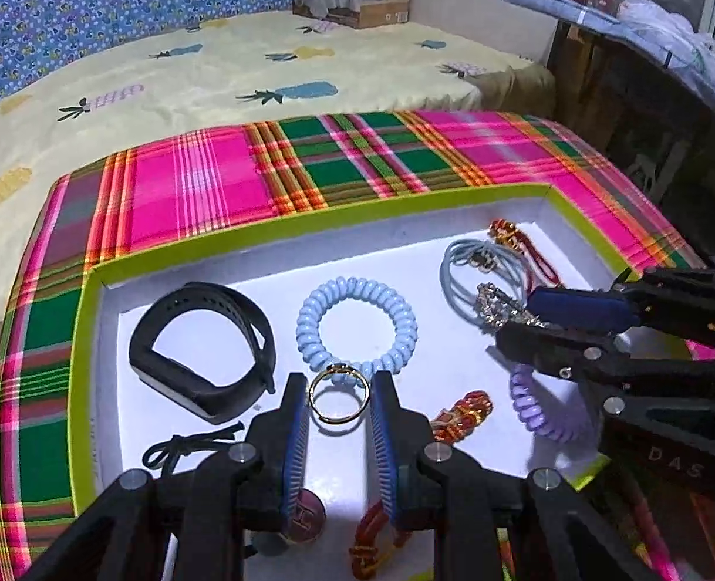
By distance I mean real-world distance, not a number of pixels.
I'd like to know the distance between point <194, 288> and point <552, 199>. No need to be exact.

~226 mm

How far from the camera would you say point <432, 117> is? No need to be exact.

~333 mm

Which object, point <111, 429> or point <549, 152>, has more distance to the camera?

Point <549, 152>

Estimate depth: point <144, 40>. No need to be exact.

~819 mm

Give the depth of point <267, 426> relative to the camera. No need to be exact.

~91 mm

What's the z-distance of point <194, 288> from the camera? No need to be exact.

~151 mm

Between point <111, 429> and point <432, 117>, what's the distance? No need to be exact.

~366 mm

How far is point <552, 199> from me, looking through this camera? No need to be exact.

~217 mm

